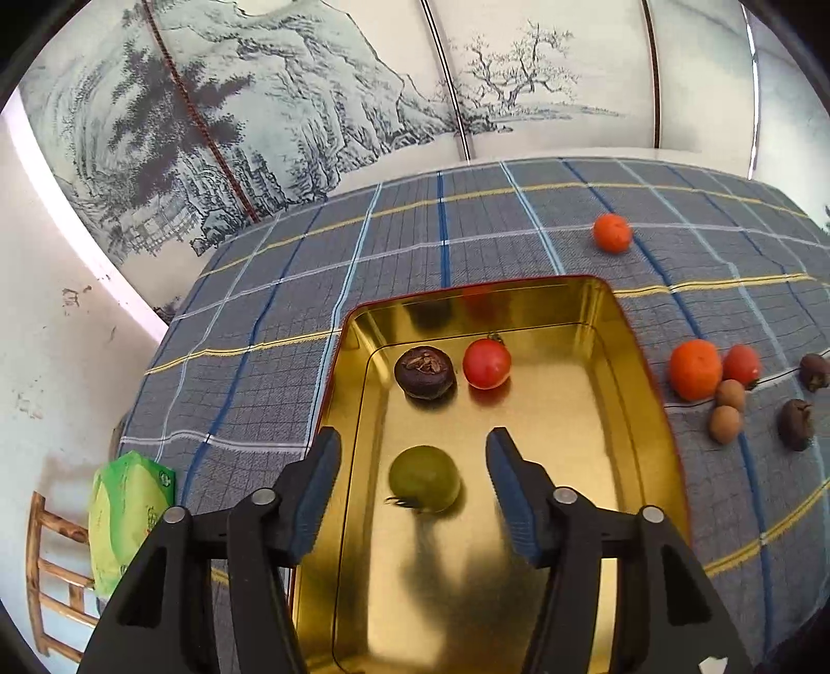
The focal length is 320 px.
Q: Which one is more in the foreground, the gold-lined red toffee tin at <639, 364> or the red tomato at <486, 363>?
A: gold-lined red toffee tin
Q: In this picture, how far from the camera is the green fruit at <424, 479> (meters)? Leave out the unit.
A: 0.145
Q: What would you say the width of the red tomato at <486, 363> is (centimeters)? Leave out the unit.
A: 3.0
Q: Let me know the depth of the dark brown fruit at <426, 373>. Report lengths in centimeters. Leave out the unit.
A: 20.1
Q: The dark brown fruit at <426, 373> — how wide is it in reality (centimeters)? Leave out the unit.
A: 3.7
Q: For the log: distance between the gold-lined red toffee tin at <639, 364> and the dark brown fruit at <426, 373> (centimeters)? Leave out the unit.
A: 12.8
